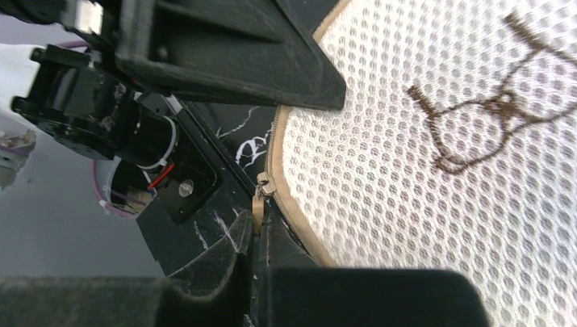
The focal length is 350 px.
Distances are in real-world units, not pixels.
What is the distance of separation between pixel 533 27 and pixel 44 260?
0.556 m

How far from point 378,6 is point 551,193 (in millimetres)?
92

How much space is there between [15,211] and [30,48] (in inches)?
14.54

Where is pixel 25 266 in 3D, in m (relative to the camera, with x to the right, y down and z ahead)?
(-0.370, 0.145, 0.468)

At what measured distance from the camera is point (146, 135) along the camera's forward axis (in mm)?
351

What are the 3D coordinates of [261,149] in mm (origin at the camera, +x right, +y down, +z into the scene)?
(-27, -13, 341)

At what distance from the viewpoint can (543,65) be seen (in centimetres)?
11.7

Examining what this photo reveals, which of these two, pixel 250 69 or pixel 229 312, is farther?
pixel 250 69

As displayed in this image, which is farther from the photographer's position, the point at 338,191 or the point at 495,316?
the point at 338,191

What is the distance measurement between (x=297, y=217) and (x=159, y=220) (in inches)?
11.27

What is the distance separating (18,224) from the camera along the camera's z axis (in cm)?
51.5

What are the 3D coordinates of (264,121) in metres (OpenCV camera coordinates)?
(-0.024, -0.042, 0.351)

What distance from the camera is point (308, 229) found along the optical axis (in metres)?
0.127

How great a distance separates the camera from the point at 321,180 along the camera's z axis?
13.4 centimetres

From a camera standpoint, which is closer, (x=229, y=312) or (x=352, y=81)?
(x=229, y=312)

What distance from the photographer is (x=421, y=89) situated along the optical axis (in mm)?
133

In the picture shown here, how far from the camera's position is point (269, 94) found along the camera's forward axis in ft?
0.450

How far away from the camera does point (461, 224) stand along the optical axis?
0.116m

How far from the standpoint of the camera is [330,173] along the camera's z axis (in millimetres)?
133

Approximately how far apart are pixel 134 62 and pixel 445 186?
11.4 cm

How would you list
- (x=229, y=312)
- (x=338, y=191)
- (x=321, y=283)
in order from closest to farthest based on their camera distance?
(x=321, y=283), (x=229, y=312), (x=338, y=191)

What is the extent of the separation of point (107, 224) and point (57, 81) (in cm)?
19.6

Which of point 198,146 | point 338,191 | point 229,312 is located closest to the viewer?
point 229,312
